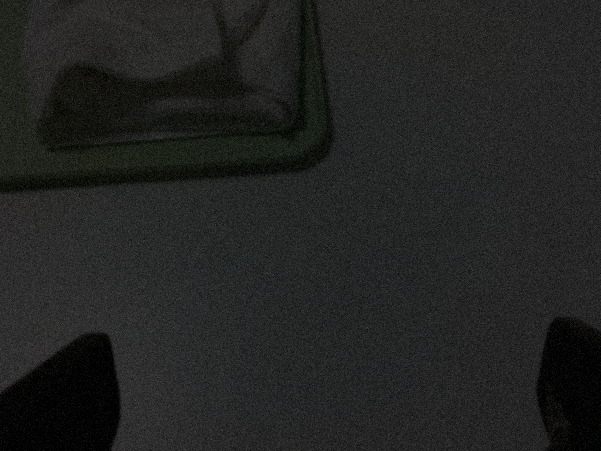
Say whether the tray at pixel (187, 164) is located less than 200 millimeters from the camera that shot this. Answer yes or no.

no

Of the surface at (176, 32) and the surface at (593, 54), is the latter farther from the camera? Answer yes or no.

yes

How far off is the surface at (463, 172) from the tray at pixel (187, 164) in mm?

184 millimeters

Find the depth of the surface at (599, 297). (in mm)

282 millimeters

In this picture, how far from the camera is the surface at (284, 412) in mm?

256 millimeters

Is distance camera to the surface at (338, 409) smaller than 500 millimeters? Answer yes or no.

yes

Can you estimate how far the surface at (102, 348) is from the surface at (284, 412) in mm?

182 millimeters

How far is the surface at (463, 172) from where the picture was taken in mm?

311 millimeters

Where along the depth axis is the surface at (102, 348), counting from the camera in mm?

97 millimeters

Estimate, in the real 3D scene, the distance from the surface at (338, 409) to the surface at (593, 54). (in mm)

312 millimeters

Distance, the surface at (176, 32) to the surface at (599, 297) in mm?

307 millimeters

